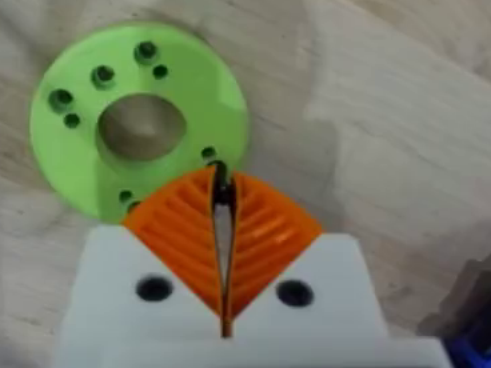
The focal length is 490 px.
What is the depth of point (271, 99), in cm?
22.4
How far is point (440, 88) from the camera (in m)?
0.23
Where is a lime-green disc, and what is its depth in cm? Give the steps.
Location: (140, 58)
Opposite edges: (37, 158), (229, 70)
Size in the image = sqrt((229 - 37)^2 + (158 - 70)^2) = 211 px
Real size ≈ 8.9 cm
Distance from the camera = focal length * real size / size in the image = 490 * 8.9 / 211 = 20.7 cm
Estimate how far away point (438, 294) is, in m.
0.28
